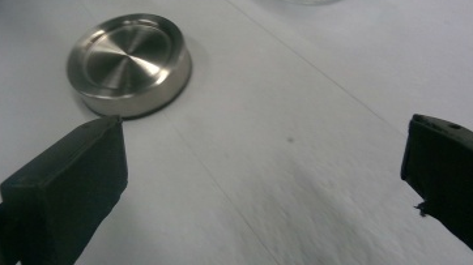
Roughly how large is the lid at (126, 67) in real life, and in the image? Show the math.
Real span ≈ 6.7 cm
Endpoints: (73, 88), (184, 45)
Apparent span = √((184 - 73)² + (88 - 45)²) = 119 px
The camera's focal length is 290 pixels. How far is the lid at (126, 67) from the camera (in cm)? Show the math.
Distance = focal length · real span / apparent span = 290 · 6.7 / 119 = 16.3 cm
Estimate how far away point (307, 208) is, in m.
0.14
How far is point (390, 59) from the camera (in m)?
0.18
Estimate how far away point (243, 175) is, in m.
0.14
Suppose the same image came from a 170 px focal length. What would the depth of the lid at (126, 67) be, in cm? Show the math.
Distance = focal length · real span / apparent span = 170 · 6.7 / 119 = 9.6 cm
